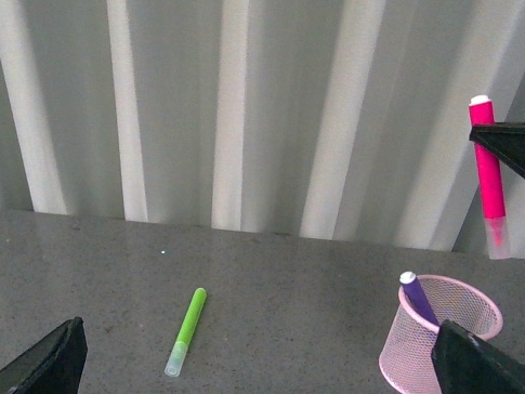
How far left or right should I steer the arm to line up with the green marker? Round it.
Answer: 2 in to the left
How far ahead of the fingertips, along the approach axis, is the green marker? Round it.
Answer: 10 in
